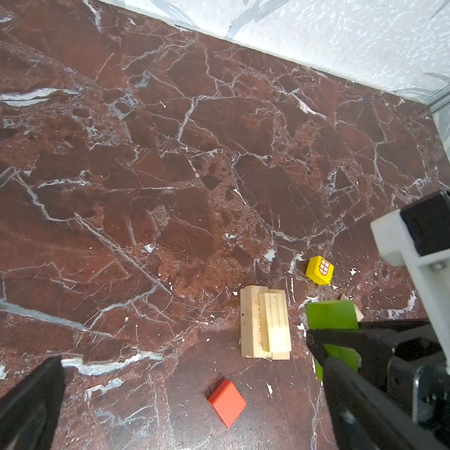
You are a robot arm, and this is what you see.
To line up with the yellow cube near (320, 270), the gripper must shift right.
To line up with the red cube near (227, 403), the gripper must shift right.
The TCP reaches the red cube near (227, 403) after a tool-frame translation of 1.4 in right, 7.8 in down and 4.2 in forward.
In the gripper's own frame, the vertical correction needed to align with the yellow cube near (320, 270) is 5.1 in down.
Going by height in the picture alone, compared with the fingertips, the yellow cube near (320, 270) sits higher.
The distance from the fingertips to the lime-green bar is 7.1 in.
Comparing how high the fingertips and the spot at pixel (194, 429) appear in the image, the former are higher.
